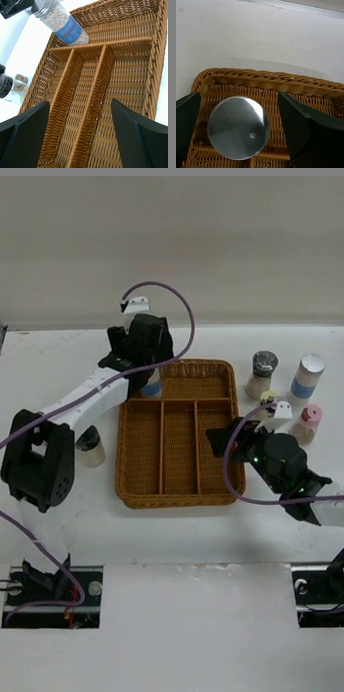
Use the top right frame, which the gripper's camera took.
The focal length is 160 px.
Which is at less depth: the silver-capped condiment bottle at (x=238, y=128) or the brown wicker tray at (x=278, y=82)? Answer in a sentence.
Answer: For the silver-capped condiment bottle at (x=238, y=128) versus the brown wicker tray at (x=278, y=82), closer to the camera is the silver-capped condiment bottle.
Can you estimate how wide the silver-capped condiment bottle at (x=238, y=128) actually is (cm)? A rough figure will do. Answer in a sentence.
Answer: Side to side, the width of the silver-capped condiment bottle at (x=238, y=128) is about 6 centimeters.
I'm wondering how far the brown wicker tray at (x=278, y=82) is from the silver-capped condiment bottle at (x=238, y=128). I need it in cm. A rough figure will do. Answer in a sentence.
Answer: The distance separating the silver-capped condiment bottle at (x=238, y=128) and the brown wicker tray at (x=278, y=82) is roughly 14 centimeters.
